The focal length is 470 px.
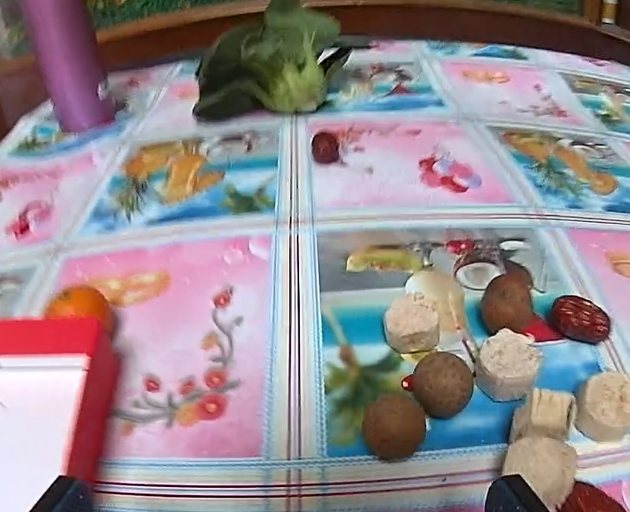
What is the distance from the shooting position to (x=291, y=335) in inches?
7.59

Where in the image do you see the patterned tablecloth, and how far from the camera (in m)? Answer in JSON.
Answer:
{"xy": [210, 379], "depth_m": 0.177}

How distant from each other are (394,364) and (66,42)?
15.93 inches

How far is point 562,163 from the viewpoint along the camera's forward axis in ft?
1.025

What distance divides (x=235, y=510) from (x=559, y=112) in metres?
0.441

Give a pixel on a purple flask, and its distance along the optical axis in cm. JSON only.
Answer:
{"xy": [58, 39], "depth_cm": 35.6}

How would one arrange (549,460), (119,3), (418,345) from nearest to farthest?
(549,460) < (418,345) < (119,3)

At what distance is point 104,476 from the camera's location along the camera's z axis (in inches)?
5.63

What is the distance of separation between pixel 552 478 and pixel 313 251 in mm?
153

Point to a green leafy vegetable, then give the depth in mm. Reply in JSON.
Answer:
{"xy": [278, 61], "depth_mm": 340}

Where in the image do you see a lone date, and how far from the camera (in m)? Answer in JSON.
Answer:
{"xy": [325, 145], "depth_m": 0.304}

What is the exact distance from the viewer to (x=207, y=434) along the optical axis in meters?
0.157

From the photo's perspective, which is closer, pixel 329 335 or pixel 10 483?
pixel 10 483

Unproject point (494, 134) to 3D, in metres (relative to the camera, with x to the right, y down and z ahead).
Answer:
(0.142, -0.102, 0.346)

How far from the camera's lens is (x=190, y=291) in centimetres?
21.7

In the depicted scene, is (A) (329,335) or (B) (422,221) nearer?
(A) (329,335)

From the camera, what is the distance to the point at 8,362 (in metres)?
0.174

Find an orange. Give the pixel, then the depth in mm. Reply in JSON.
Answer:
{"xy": [76, 305], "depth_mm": 182}

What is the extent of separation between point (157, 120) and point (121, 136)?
3.7 cm

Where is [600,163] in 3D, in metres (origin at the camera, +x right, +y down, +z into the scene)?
(0.228, -0.085, 0.321)

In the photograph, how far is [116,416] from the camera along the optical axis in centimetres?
16.4

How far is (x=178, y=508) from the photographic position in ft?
0.439
